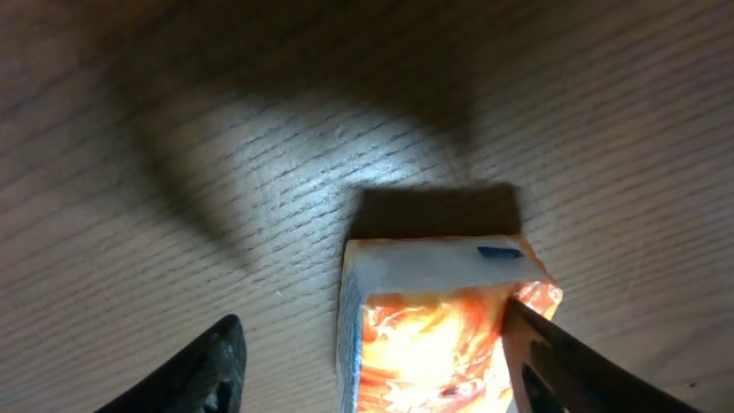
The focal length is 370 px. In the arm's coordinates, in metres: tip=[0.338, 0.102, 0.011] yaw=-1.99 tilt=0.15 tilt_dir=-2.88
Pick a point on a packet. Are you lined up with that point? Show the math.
Packet: pixel (429, 288)
Going straight down, the gripper lands at: (362, 341)
Error right in the picture ≈ 0.015 m
Error up in the picture ≈ 0.018 m
Picture right, in the arm's axes = (cos(yaw), sin(yaw)) = (cos(-1.99), sin(-1.99)) = (-0.407, -0.913)
Picture up, in the arm's axes = (-sin(yaw), cos(yaw)) = (0.913, -0.407)
Move = error right × picture right + error up × picture up = 0.015 × (-0.407, -0.913) + 0.018 × (0.913, -0.407) = (0.010, -0.021) m
Target = tip + move = (0.338, 0.102) + (0.010, -0.021) = (0.348, 0.081) m
Length of the move = √(0.010² + (-0.021)²) = 0.023 m
Lined up (within 0.02 m)? 0.023 ≥ 0.02, so no
